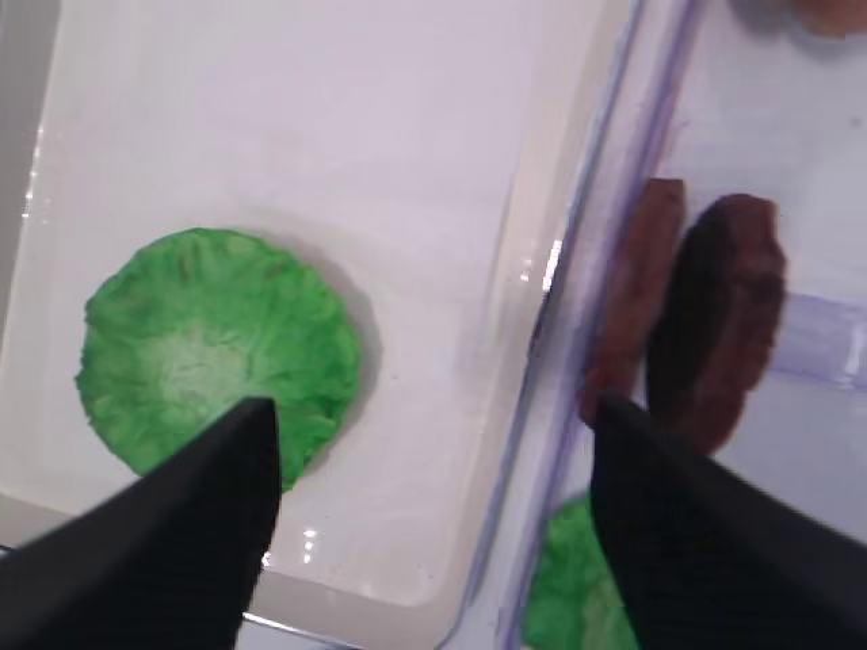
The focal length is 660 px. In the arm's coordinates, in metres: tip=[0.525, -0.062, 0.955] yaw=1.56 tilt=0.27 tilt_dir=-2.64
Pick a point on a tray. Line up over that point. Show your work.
Tray: pixel (411, 161)
Where the gripper would land: (485, 307)
Offset right in the image ≈ -0.034 m
Offset up in the image ≈ 0.064 m
Image right, in the arm's axes = (cos(yaw), sin(yaw)) = (cos(1.56), sin(1.56)) = (0.011, 1.000)
Image up, in the arm's axes = (-sin(yaw), cos(yaw)) = (-1.000, 0.011)
Move = offset right · image right + offset up · image up = -0.034 · (0.011, 1.000) + 0.064 · (-1.000, 0.011) = (-0.064, -0.033) m
New position = tip + move = (0.525, -0.062) + (-0.064, -0.033) = (0.461, -0.095) m
Length of the move = √((-0.064)² + (-0.033)²) = 0.072 m
Already lined up (within 0.02 m)? 0.072 ≥ 0.02, so no
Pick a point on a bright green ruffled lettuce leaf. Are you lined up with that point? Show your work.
Bright green ruffled lettuce leaf: pixel (212, 318)
Where the gripper would land: (485, 307)
Offset right in the image ≈ -0.115 m
Offset up in the image ≈ -0.004 m
Image right, in the arm's axes = (cos(yaw), sin(yaw)) = (cos(1.56), sin(1.56)) = (0.011, 1.000)
Image up, in the arm's axes = (-sin(yaw), cos(yaw)) = (-1.000, 0.011)
Move = offset right · image right + offset up · image up = -0.115 · (0.011, 1.000) + (-0.004) · (-1.000, 0.011) = (0.003, -0.115) m
New position = tip + move = (0.525, -0.062) + (0.003, -0.115) = (0.528, -0.177) m
Length of the move = √(0.003² + (-0.115)²) = 0.115 m
Lined up (within 0.02 m)? 0.115 ≥ 0.02, so no
